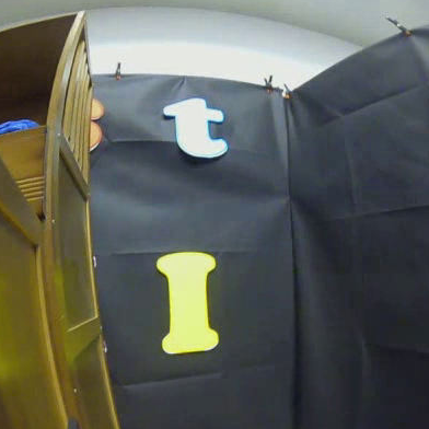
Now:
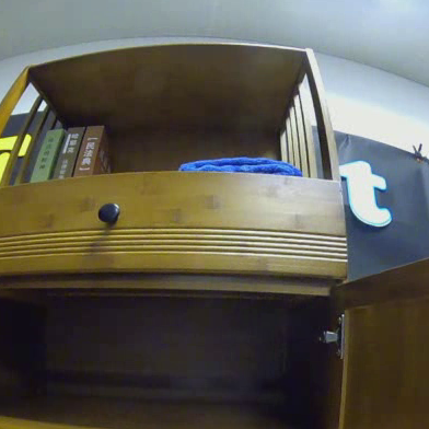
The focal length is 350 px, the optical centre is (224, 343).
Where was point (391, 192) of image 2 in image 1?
[230, 123]
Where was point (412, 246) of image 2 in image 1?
[254, 171]
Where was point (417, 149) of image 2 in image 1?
[268, 81]
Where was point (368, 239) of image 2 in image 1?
[197, 170]
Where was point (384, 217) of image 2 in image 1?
[219, 147]
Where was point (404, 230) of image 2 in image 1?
[244, 157]
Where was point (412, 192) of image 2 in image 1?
[258, 120]
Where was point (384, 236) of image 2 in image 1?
[219, 166]
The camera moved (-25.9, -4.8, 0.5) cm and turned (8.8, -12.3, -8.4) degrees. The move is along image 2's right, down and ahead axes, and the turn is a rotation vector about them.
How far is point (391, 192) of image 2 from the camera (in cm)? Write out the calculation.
In image 1: (230, 123)
Lens distortion: too large to triangulate
Depth by eye ≈ 108.9 cm
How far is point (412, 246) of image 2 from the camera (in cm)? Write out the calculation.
In image 1: (254, 171)
Lens distortion: too large to triangulate
Depth by eye ≈ 108.6 cm
